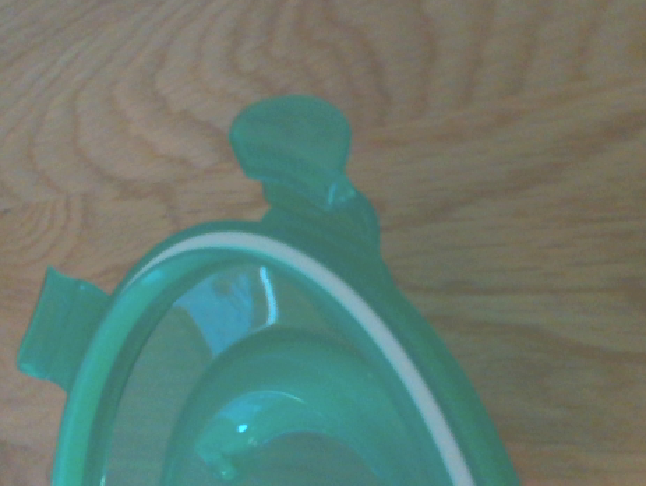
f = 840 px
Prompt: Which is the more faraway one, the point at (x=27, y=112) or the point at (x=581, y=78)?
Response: the point at (x=27, y=112)

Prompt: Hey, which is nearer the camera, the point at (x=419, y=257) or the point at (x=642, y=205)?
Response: the point at (x=642, y=205)

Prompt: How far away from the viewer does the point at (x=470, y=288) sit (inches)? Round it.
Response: 6 in

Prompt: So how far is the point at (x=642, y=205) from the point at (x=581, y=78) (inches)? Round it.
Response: 1 in

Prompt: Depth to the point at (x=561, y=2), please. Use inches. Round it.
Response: 6 in

